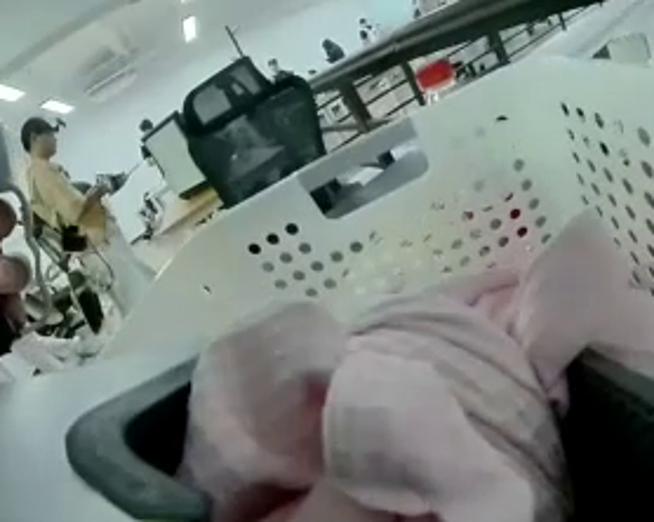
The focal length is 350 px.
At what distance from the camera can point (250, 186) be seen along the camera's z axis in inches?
48.50

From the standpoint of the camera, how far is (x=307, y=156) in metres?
1.142

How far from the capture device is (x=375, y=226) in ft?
0.725

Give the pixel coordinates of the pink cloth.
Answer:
(363, 476)

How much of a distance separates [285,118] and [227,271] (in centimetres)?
97.6

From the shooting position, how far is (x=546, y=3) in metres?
0.332

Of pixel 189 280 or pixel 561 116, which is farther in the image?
pixel 189 280

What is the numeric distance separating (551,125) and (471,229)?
0.083 meters

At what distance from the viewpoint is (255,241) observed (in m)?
0.232

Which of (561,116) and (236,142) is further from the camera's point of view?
(236,142)

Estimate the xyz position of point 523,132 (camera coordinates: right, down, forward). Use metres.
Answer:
(0.120, -0.076, 0.184)

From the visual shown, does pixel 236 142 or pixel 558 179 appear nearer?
pixel 558 179

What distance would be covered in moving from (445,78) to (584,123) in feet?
0.443

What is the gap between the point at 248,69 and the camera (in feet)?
3.382

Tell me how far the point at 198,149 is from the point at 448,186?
1.176 m

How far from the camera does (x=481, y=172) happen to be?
19.7 cm

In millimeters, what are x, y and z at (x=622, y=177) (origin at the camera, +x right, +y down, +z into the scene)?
(142, -34, 129)

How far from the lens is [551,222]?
20.4 cm
